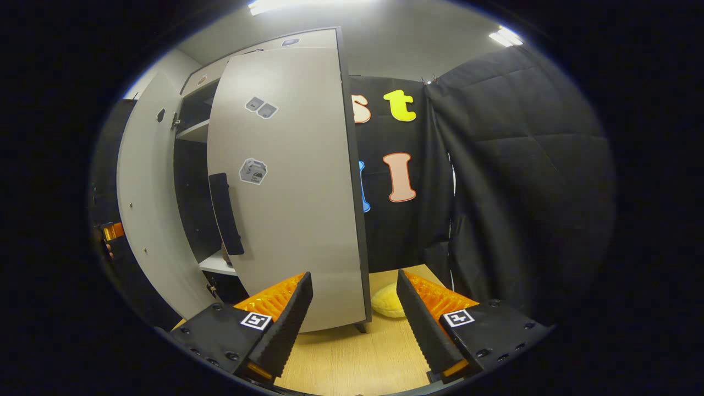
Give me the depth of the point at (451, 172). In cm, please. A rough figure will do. ~92 cm.
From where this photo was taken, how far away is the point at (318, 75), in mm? ~245 mm.
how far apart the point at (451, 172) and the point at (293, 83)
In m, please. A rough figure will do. ~0.97 m.
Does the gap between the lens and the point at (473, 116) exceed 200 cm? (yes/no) No.
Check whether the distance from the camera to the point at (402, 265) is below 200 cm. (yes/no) Yes.
